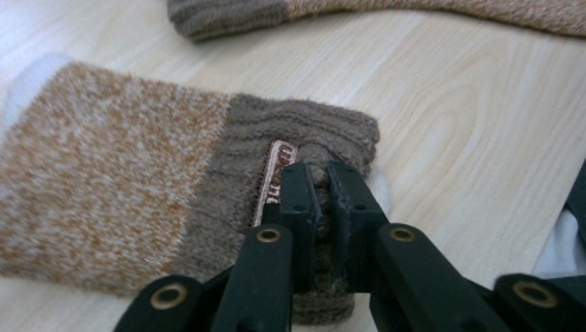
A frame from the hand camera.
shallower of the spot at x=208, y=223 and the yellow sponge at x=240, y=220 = No yellow sponge visible.
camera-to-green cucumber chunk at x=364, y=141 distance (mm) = Not in frame.
camera-to-wooden table at x=458, y=125 distance (mm) = 156
